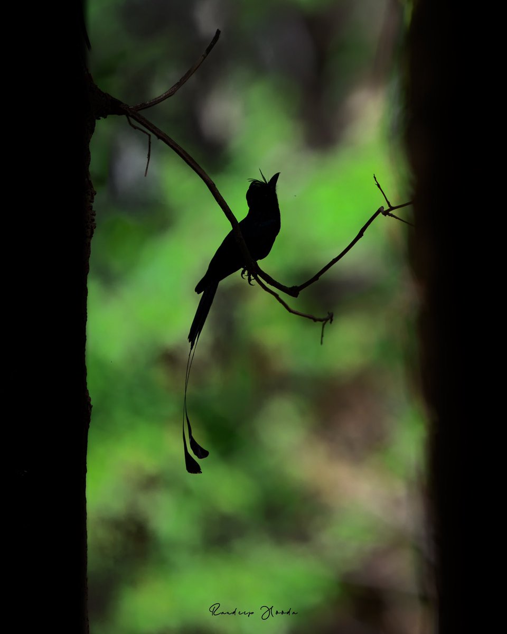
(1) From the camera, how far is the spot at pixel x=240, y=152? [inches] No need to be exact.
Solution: ~58 inches
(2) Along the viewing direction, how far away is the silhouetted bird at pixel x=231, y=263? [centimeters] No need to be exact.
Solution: ~127 centimeters
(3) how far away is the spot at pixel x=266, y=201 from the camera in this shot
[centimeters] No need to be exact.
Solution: ~135 centimeters
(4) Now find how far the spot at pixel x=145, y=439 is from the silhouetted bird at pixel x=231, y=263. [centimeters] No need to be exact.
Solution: ~38 centimeters
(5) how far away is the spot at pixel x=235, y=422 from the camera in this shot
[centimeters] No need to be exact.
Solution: ~146 centimeters
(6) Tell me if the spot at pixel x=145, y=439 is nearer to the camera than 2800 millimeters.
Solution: yes
